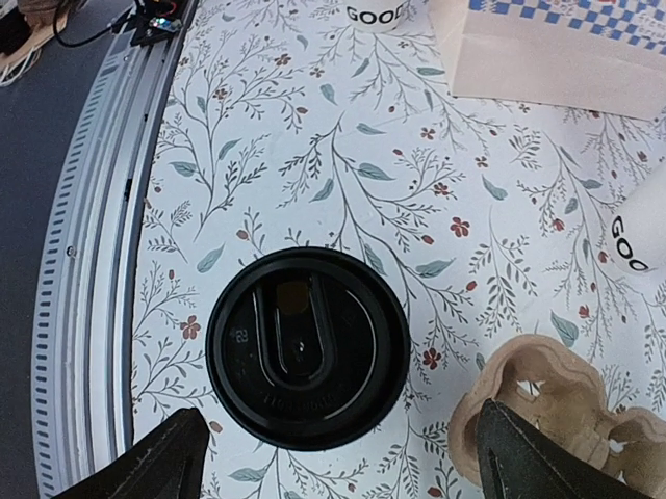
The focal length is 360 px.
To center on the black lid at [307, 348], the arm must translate left.
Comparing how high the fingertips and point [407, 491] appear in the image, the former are higher.
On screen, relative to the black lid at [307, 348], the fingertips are lower.
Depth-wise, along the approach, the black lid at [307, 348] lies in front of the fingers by 4.2 cm.
